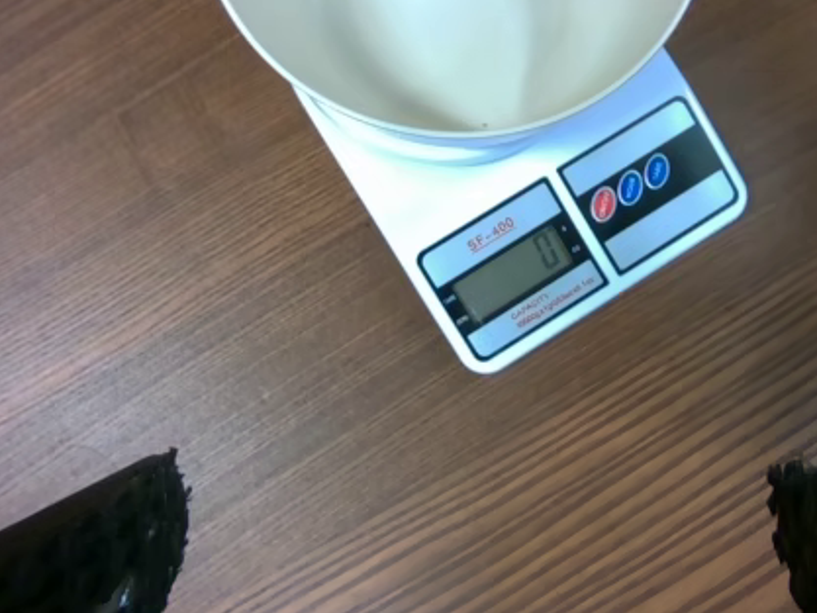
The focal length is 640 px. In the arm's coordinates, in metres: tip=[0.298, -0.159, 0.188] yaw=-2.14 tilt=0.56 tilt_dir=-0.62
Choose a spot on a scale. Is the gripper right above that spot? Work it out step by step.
Scale: at (514, 308)
Spot straight below the gripper: (480, 385)
Offset right in the image ≈ 0.014 m
Offset up in the image ≈ 0.035 m
Image right, in the arm's axes = (cos(yaw), sin(yaw)) = (cos(-2.14), sin(-2.14)) = (-0.539, -0.842)
Image up, in the arm's axes = (-sin(yaw), cos(yaw)) = (0.842, -0.539)
Move = offset right × image right + offset up × image up = 0.014 × (-0.539, -0.842) + 0.035 × (0.842, -0.539) = (0.022, -0.031) m
Goal = tip + move = (0.298, -0.159) + (0.022, -0.031) = (0.320, -0.190) m
Distance to move = √(0.022² + (-0.031)²) = 0.038 m
Lined up (within 0.02 m)? 0.038 ≥ 0.02, so no
